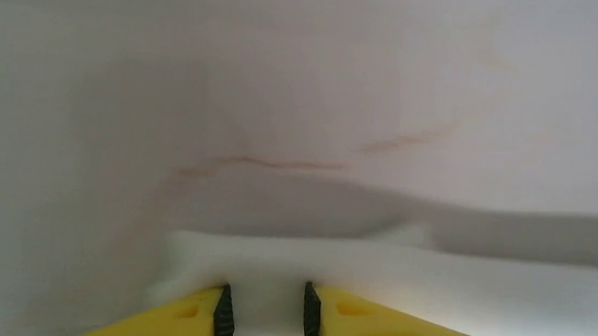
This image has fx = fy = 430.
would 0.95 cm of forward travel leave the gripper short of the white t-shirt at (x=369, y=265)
Yes.
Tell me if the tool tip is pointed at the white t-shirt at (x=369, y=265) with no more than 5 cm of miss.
Yes.
